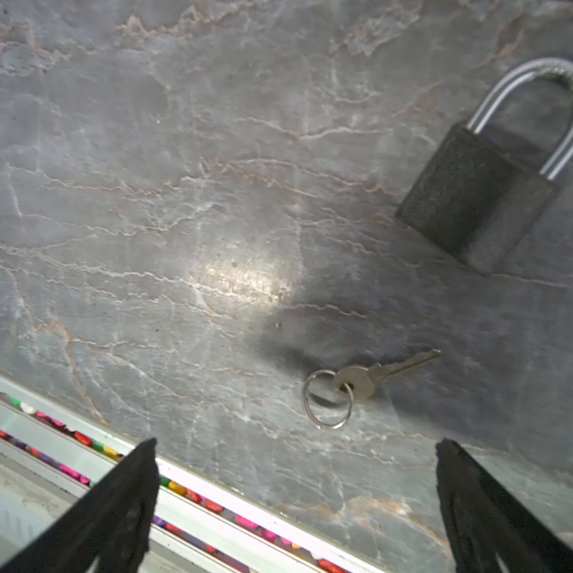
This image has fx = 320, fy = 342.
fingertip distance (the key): 41 mm
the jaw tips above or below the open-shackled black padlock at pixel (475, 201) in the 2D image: below
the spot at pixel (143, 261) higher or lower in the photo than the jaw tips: higher
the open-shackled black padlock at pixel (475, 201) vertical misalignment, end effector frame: up: 65 mm
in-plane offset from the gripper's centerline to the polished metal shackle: right: 69 mm / up: 95 mm
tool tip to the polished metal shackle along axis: 34 mm
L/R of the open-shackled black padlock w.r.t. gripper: right
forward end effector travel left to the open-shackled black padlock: 24 mm
